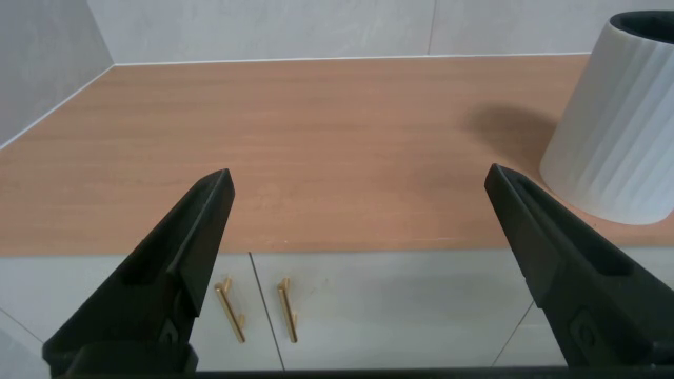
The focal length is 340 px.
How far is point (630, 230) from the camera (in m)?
0.395
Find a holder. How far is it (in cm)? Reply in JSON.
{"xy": [617, 116], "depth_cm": 34.0}
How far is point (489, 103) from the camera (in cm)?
63.4
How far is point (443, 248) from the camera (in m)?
0.386
